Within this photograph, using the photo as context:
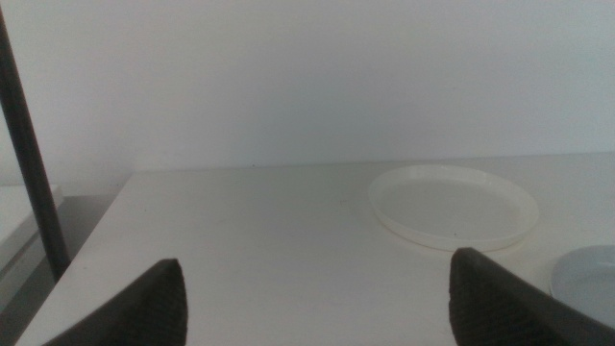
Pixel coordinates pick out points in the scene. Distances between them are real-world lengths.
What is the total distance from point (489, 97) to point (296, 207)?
0.329 metres

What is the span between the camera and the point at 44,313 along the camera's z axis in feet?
1.245

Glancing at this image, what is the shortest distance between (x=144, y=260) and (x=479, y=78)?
1.642 ft

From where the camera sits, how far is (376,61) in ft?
1.987

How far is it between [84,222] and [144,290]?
2.232 ft

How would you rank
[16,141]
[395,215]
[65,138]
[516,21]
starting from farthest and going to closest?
[65,138], [516,21], [395,215], [16,141]

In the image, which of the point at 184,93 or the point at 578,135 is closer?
the point at 184,93

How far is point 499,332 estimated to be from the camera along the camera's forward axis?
93 mm

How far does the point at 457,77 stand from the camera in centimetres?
62.1

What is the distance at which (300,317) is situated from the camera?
1.213 ft

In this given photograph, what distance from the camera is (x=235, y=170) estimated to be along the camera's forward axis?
0.662 m

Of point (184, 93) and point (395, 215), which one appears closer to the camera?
point (395, 215)

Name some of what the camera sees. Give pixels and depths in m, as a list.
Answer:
- dark upright pole (29, 144): 0.396 m
- grey-blue bowl (591, 274): 0.412 m
- white bowl (452, 206): 0.536 m

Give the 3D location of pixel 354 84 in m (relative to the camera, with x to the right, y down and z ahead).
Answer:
(0.067, -0.127, 0.619)

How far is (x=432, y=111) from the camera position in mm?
642

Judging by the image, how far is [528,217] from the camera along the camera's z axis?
49.4 cm

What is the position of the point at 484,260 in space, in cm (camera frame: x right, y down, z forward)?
(4.3, 2.1, 10.6)

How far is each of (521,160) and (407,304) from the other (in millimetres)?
400
